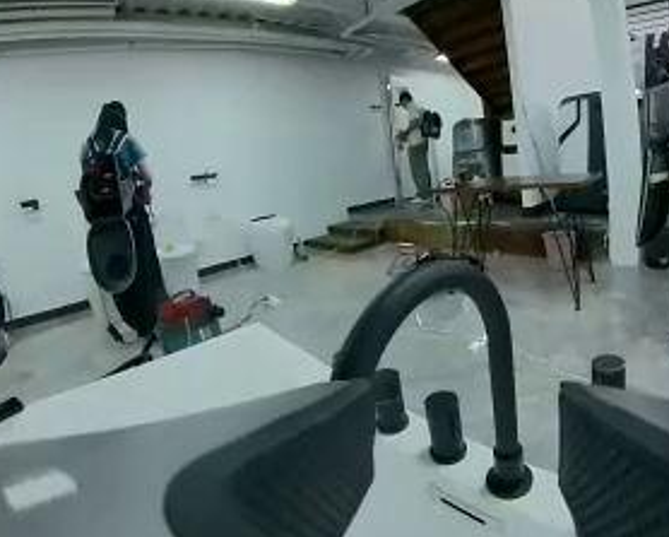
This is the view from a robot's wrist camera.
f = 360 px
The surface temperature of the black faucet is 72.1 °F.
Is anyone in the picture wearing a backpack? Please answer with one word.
Yes
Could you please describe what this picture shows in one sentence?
A view over a white countertop with a black curved faucet, between dark gripper jaws, looks out on a white-walled room with a concrete floor, a table and two people wearing backpacks.
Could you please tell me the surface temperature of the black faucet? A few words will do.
It is 72.1 °F.
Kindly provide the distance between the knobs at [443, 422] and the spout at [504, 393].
0.12 m.
